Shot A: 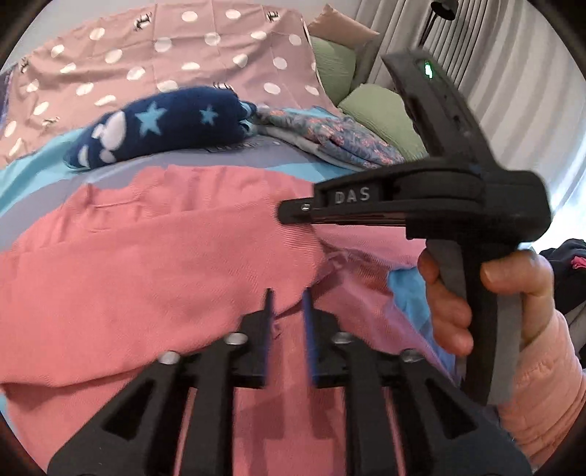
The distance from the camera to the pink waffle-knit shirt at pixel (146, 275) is 14.1 cm.
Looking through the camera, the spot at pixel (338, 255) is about 18.1 cm away.
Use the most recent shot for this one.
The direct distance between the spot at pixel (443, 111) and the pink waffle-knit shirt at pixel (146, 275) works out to 20.2 cm.
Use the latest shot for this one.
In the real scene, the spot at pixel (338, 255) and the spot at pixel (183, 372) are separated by 14.5 cm, point to point.
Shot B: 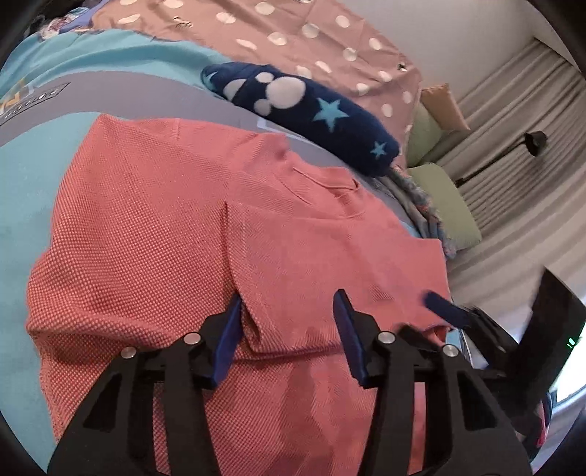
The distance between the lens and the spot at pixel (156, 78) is 20.1 cm.
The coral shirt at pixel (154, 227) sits 10.2 cm from the camera.
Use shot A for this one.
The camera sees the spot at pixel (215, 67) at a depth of 59.8 cm.
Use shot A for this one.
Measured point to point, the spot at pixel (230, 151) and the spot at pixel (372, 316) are 27.1 cm apart.
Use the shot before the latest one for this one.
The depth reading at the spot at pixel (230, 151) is 29.4 cm.
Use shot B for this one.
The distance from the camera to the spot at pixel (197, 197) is 12.8 cm.
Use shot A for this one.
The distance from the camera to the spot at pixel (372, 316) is 16.0 cm.
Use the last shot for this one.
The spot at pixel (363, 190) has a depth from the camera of 25.8 cm.
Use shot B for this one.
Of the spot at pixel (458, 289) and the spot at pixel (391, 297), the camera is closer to the spot at pixel (391, 297).
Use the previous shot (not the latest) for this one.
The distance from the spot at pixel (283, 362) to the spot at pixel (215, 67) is 87.3 cm.
